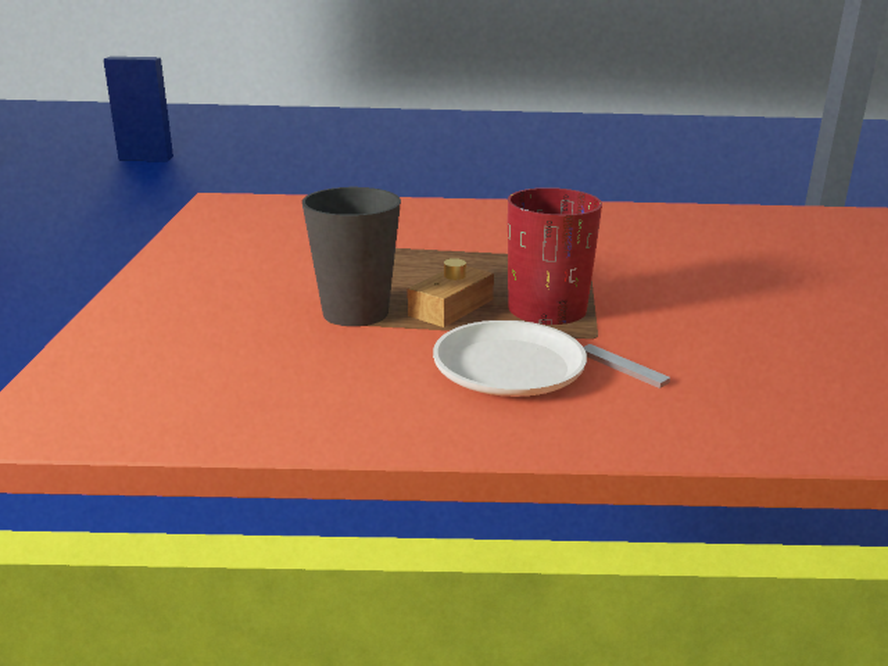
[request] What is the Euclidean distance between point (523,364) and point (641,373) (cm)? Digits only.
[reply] 10.2
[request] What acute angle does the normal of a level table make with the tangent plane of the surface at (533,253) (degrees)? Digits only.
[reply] 3
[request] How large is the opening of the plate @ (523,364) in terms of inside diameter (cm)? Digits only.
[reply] 12.5
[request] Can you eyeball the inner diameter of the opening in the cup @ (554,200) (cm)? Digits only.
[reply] 8.5
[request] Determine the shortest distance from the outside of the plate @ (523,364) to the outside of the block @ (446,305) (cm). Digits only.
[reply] 3.2
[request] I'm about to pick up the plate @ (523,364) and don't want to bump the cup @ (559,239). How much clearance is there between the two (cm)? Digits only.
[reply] 2.9
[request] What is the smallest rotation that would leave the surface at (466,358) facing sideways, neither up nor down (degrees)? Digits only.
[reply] 90
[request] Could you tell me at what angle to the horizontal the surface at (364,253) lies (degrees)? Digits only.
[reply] 83
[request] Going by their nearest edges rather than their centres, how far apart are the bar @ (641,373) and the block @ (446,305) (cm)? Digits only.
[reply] 13.0
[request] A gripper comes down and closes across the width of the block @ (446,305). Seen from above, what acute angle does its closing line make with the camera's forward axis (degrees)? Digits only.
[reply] 54
